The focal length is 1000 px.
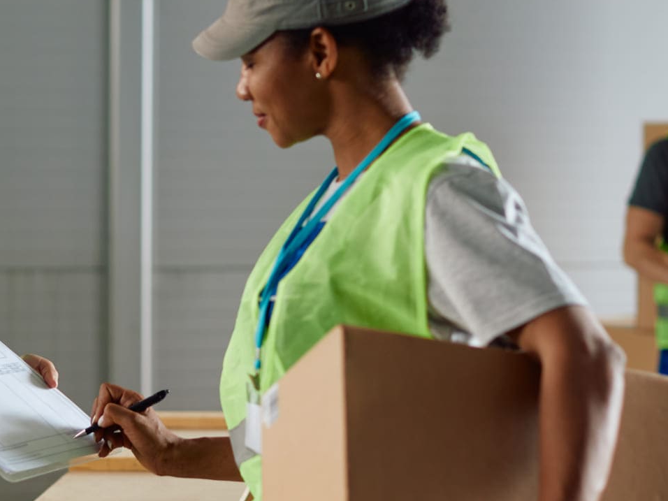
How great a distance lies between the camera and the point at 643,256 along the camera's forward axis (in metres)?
3.62

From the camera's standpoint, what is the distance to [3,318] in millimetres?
3872

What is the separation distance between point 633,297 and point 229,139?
1.95m

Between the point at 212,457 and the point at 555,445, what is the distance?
0.68 m

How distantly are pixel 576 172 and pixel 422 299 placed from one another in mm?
3537

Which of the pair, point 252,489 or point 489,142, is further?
point 489,142

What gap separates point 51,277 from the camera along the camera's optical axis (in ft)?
12.8

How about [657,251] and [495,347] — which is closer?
[495,347]

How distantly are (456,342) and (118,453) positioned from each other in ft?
5.51

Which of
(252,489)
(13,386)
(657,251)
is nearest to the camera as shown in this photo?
(252,489)

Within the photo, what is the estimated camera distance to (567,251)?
4483 mm

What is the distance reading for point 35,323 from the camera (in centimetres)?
389

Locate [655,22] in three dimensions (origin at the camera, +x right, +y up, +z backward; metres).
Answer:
(1.40, 0.99, -4.54)

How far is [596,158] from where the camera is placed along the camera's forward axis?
4513 mm

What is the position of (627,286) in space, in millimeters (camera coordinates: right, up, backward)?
(1301, -165, -4580)

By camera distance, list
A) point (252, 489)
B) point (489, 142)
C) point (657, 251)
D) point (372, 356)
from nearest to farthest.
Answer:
point (372, 356), point (252, 489), point (657, 251), point (489, 142)

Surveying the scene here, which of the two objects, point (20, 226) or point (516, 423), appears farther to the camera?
point (20, 226)

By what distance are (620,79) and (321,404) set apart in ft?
12.6

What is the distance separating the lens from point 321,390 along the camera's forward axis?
100 cm

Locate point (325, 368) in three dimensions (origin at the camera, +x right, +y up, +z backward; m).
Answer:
(-0.01, -0.12, -1.00)

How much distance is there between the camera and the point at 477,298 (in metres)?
1.03

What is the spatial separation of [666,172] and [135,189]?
6.50 ft

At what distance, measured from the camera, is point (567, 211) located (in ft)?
14.7
